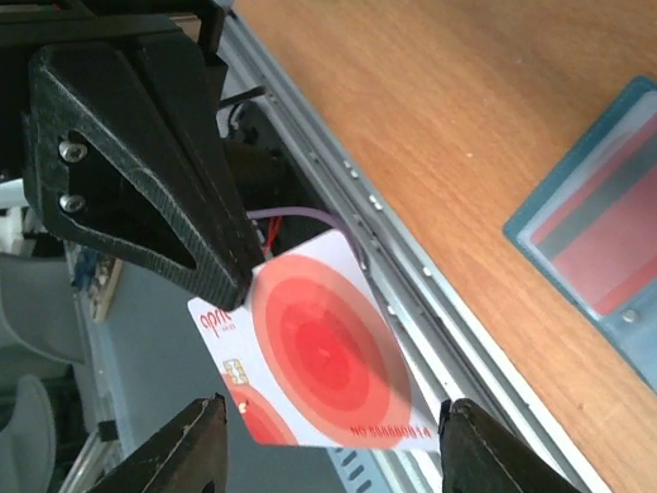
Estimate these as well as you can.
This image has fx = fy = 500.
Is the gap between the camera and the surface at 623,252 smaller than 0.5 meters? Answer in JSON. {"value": true}
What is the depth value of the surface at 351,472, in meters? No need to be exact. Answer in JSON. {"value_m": 0.36}
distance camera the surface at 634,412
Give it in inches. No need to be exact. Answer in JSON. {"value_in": 9}
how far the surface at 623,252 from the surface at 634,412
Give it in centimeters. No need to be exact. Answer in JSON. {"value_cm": 8}
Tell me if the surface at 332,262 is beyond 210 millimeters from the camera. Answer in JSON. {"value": false}
